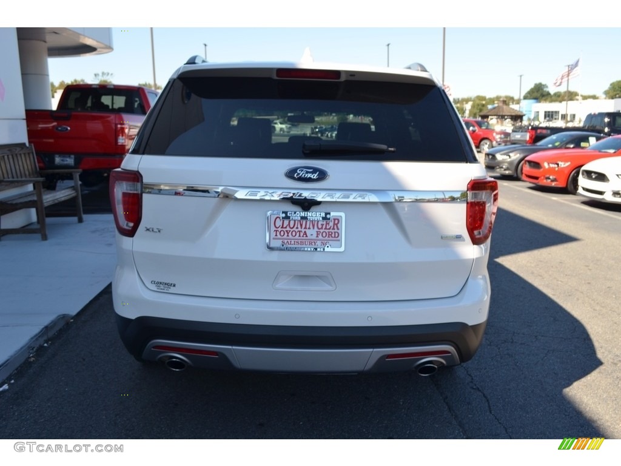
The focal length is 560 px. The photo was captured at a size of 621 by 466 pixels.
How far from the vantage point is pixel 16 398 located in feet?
11.2

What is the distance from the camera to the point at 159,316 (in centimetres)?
276

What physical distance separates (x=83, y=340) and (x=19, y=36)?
14065 millimetres

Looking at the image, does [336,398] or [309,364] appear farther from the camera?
[336,398]

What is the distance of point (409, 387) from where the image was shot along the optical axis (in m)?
3.66

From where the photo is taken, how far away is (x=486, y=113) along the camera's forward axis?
4722 cm

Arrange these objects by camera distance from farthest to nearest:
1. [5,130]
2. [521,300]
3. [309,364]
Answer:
[5,130] > [521,300] > [309,364]

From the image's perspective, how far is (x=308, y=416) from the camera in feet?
10.8

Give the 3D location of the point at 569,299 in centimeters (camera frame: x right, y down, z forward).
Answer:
(252, 65, 548)

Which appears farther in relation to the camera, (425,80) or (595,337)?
(595,337)

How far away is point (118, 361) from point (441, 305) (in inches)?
93.6

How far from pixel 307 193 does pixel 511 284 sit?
4017 millimetres

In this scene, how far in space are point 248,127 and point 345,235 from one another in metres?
0.76

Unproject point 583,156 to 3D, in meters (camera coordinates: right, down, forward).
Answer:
(6.45, -1.82, 13.33)

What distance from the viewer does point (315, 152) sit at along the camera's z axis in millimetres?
2688

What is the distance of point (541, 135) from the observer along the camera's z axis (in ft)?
70.9

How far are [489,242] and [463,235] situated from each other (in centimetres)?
27

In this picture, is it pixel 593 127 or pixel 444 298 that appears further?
pixel 593 127

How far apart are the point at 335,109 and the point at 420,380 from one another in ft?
6.30

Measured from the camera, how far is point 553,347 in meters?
4.30

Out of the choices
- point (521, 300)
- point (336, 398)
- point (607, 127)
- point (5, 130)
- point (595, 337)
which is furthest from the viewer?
point (607, 127)

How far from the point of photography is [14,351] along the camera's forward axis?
12.7ft

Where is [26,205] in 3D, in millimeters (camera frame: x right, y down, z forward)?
(-3638, -346, 7227)
